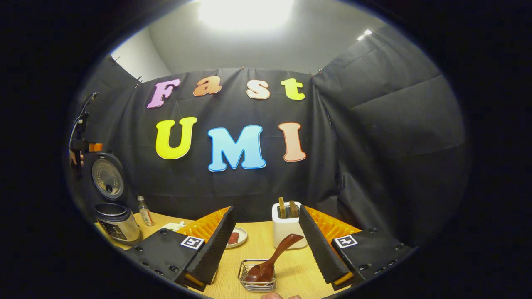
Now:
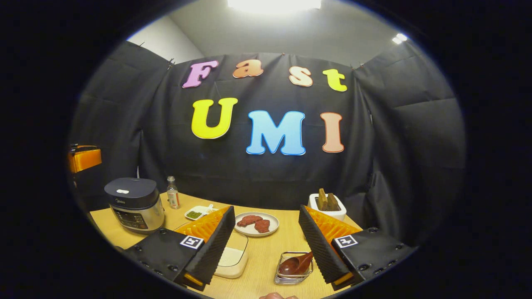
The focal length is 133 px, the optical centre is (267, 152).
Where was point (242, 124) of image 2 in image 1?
[203, 142]
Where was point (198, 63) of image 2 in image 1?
[162, 82]
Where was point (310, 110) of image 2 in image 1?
[268, 122]
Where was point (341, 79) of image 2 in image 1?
[298, 88]
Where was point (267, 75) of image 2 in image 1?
[225, 92]
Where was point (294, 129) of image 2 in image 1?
[252, 143]
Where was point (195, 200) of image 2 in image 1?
[166, 218]
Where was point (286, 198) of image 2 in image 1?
[253, 211]
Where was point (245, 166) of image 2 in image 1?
[209, 183]
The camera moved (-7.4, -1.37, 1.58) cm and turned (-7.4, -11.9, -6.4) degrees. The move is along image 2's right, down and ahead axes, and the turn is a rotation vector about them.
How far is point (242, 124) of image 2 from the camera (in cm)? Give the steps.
Same point in image 1: (203, 142)
Lens distortion: too large to triangulate
Depth ~ 78.6 cm
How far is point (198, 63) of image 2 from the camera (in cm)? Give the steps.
Same point in image 1: (162, 82)
Lens distortion: too large to triangulate
Depth ~ 77.3 cm
